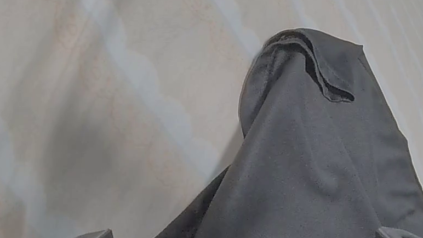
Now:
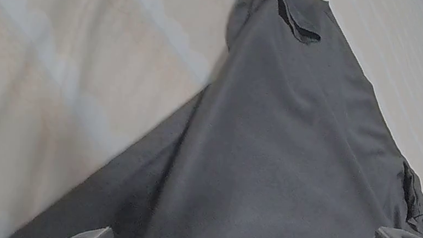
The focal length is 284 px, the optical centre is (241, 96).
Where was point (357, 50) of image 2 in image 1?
[391, 97]
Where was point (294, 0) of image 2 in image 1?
[324, 52]
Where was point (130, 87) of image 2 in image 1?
[113, 198]
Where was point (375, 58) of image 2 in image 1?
[408, 102]
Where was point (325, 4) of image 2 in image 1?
[359, 48]
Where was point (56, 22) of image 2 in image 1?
[14, 121]
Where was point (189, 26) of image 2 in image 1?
[193, 105]
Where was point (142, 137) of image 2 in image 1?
out of view
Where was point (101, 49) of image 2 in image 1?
[73, 152]
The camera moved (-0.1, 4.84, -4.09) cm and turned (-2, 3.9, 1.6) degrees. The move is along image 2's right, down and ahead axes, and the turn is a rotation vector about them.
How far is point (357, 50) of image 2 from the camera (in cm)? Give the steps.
In image 1: (391, 97)
Lens distortion: too large to triangulate
Estimated depth ≈ 37.4 cm
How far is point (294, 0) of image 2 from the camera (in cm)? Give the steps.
In image 1: (324, 52)
Lens distortion: small
With the camera's turn undone = (324, 52) rotated by (2, -3.9, -1.6) degrees = (302, 41)
Parallax in y = 41 - 0 = 41 px
Pixels from centre = 41 - 96 = -55 px
Depth = (focal length · move down - pixels from centre · move ahead) / parallax = (284 · 4.84 - (-55) · (-4.09)) / 41 = (1374.56 - 224.95) / 41 = 1149.61 / 41 = 28.0 cm
